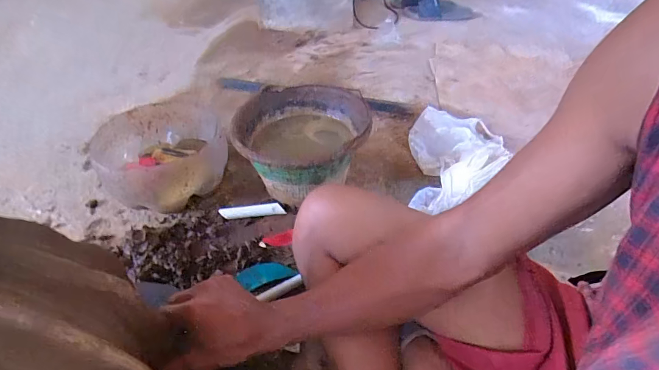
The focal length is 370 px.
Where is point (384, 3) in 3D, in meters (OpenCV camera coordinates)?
(0.246, -0.820, 1.673)

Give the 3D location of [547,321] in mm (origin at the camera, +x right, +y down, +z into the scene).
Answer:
(239, 149, 408)

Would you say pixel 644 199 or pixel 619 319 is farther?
pixel 619 319

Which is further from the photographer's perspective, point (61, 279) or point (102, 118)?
point (102, 118)

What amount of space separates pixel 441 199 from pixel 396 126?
12.46 inches

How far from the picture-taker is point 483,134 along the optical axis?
2.901 feet

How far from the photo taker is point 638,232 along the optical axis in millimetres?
246

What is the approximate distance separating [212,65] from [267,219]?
718 mm

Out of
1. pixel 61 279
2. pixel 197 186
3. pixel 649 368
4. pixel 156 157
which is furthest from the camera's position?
pixel 156 157

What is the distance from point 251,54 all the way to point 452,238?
1.117 m

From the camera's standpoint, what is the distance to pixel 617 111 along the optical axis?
0.785 feet

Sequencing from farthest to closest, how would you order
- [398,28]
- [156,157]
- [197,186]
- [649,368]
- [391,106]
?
1. [398,28]
2. [391,106]
3. [156,157]
4. [197,186]
5. [649,368]

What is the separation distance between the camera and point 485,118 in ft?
3.110

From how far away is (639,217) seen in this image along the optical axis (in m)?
0.243

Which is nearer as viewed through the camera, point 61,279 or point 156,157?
point 61,279

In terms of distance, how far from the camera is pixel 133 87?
1193 mm

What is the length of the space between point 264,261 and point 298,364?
18.2 centimetres

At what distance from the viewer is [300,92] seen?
0.780 meters

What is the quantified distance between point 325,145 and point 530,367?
49.8 centimetres

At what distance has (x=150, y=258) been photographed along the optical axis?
0.632 meters

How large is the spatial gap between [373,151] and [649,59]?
669 millimetres

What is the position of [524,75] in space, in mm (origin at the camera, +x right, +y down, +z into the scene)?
(586, -329, 1117)

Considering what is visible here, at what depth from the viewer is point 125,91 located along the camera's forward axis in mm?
1203
